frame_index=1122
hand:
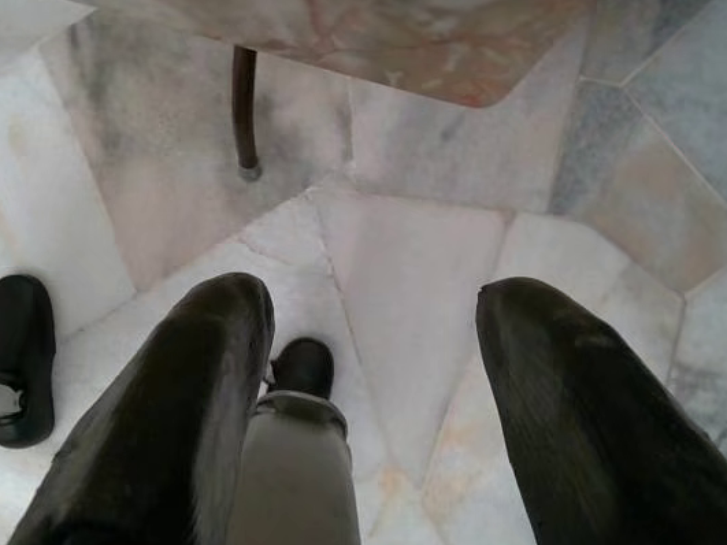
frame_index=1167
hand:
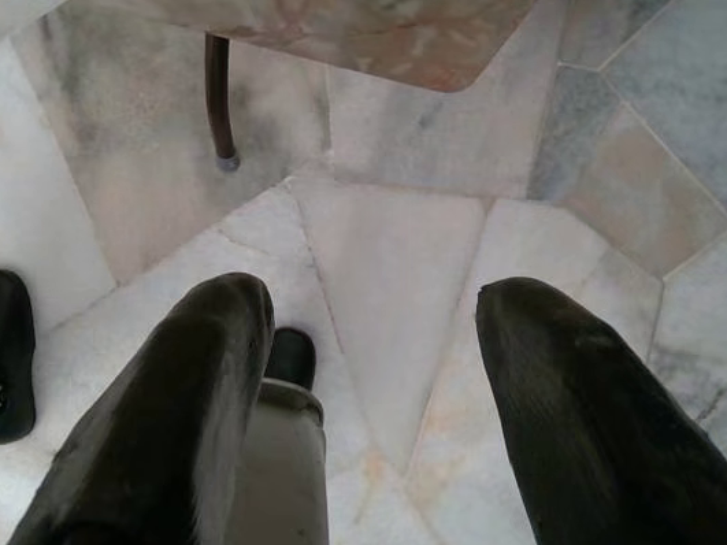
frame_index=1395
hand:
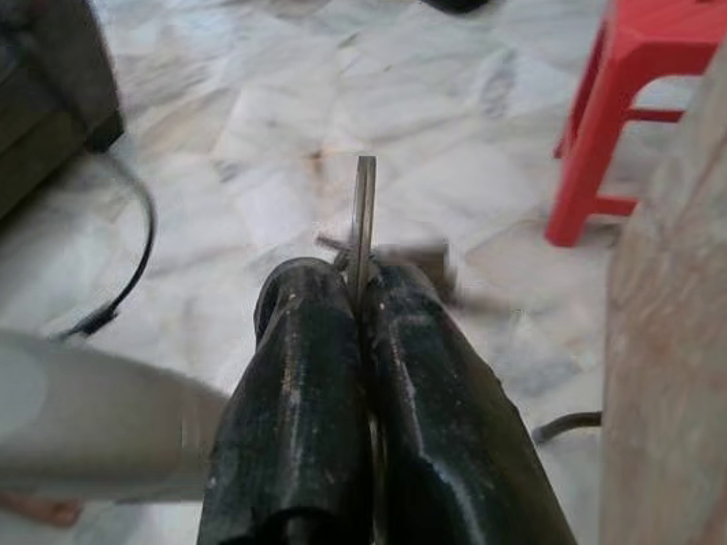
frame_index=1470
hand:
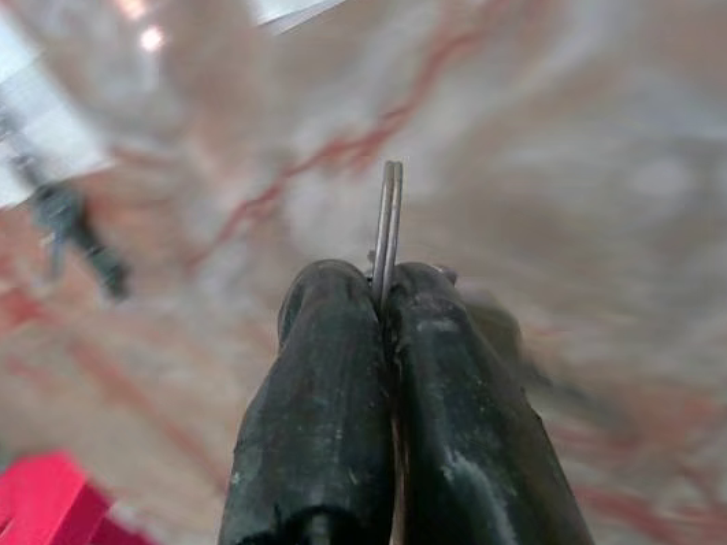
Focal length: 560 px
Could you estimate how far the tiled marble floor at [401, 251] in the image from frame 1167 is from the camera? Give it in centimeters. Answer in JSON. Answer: {"result_cm": 65.8}
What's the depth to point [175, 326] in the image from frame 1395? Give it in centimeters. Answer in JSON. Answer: {"result_cm": 117.4}
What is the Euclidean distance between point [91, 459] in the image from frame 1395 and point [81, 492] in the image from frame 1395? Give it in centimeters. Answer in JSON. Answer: {"result_cm": 2.6}
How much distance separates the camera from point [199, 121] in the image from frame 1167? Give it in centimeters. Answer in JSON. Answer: {"result_cm": 63.1}
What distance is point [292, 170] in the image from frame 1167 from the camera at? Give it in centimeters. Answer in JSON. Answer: {"result_cm": 64.4}
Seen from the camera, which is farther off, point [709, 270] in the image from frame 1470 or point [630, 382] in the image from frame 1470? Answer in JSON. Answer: {"result": "point [630, 382] in the image from frame 1470"}
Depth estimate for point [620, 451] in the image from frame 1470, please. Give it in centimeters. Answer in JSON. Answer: {"result_cm": 33.5}
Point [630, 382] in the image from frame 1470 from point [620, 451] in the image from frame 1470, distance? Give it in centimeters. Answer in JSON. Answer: {"result_cm": 5.8}
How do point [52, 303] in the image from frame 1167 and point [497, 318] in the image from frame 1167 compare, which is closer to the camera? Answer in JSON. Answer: {"result": "point [497, 318] in the image from frame 1167"}
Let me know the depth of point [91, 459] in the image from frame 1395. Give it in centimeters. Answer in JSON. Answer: {"result_cm": 28.0}
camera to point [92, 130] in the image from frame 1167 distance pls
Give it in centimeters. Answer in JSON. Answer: {"result_cm": 62.0}
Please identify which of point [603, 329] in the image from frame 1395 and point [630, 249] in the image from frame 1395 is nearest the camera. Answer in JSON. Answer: {"result": "point [630, 249] in the image from frame 1395"}
